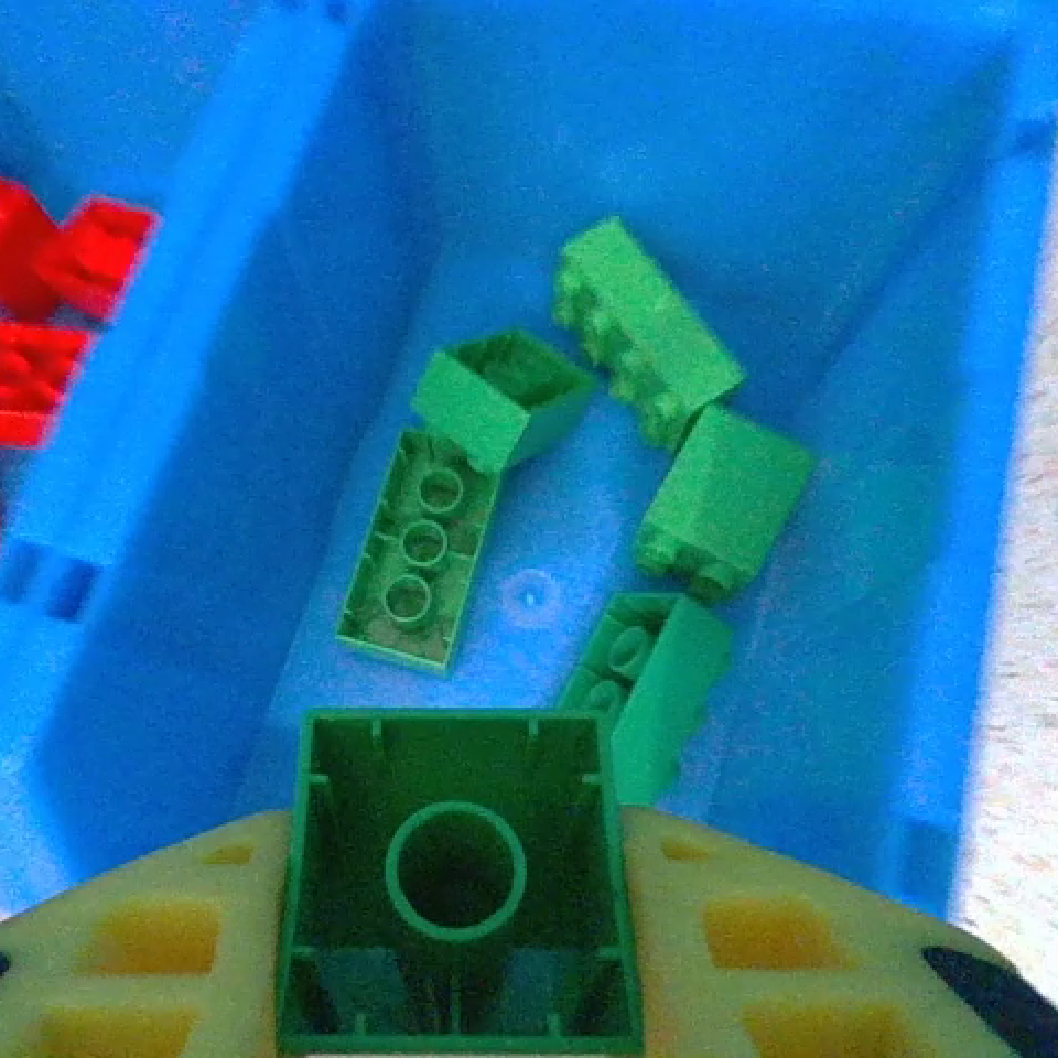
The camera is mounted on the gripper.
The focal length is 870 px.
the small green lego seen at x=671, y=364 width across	30 mm
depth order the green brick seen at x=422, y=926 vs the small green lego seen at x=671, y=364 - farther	the small green lego
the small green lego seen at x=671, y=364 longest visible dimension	62 mm
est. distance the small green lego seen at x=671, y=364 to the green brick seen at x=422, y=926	187 mm
